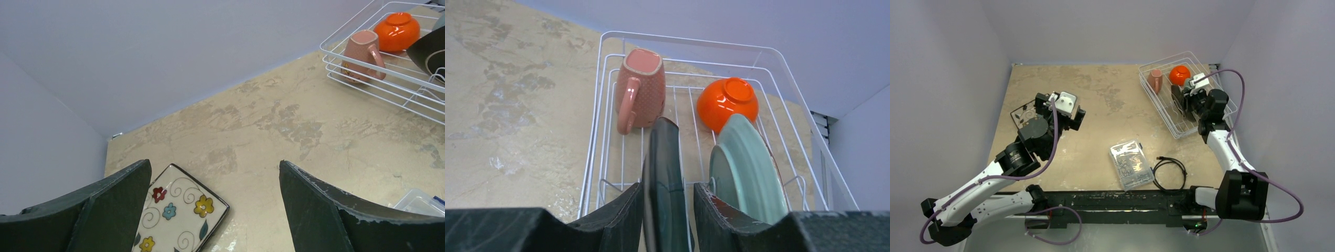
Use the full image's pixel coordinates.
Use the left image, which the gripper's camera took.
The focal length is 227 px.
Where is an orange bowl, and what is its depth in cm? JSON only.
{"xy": [399, 31], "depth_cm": 55.9}
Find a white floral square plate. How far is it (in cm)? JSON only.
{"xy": [179, 215], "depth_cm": 50.9}
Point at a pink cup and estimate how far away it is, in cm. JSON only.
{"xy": [362, 55], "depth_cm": 50.4}
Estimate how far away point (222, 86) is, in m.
0.744
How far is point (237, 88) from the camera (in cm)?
72.8
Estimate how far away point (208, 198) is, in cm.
50.5
